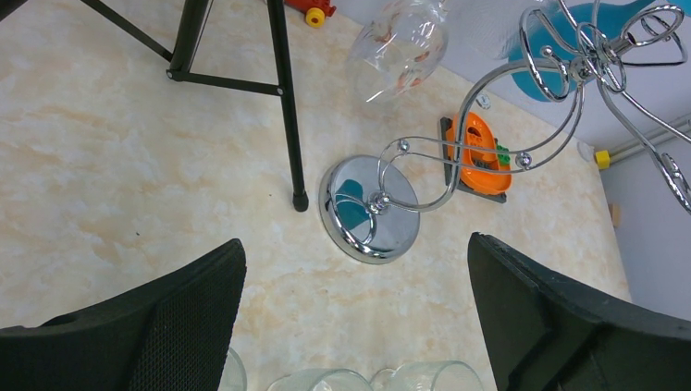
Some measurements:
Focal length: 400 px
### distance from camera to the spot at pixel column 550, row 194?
From the viewpoint of this photo, the spot at pixel column 550, row 194 is 0.759 m away.

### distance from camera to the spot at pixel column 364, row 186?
From the viewpoint of this photo, the spot at pixel column 364, row 186 is 0.513 m away.

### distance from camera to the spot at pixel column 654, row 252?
From the viewpoint of this photo, the spot at pixel column 654, row 252 is 0.813 m away.

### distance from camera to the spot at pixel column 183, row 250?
From the viewpoint of this photo, the spot at pixel column 183, row 250 is 0.401 m away.

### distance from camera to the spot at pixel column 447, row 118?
From the viewpoint of this photo, the spot at pixel column 447, row 118 is 0.675 m away.

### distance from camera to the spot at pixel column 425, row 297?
From the viewpoint of this photo, the spot at pixel column 425, row 297 is 0.523 m away.

